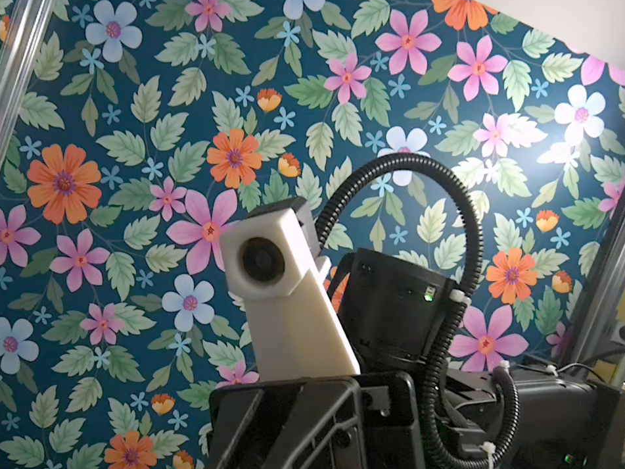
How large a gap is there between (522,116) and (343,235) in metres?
0.354

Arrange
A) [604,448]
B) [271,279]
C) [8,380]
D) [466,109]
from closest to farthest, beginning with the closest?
[271,279] < [604,448] < [8,380] < [466,109]

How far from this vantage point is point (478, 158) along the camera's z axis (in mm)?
803

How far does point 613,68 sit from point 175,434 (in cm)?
93.7

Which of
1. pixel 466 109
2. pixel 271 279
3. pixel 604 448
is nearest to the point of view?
pixel 271 279

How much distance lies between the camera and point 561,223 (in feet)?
2.697

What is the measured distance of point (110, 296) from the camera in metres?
0.688

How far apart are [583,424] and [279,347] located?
1.204ft

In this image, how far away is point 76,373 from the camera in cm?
67.1

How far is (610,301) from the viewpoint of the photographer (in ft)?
2.620

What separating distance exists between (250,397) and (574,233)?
2.588 feet

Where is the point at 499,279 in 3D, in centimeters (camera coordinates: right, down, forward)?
(31.2, 8.0, 79.9)

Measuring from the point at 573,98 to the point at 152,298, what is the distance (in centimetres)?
77.1

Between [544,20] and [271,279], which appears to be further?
[544,20]

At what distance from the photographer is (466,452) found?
279 millimetres

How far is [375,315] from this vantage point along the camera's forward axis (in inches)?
10.55

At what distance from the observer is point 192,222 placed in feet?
2.351

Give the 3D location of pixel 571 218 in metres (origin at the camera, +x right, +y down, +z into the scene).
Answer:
(0.431, -0.017, 0.826)

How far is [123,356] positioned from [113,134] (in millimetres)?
341

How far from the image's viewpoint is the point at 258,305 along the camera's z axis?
0.672 feet

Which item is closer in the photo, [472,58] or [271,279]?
[271,279]

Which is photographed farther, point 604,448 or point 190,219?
point 190,219

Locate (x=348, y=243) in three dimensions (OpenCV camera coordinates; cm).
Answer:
(5.3, 2.0, 75.5)
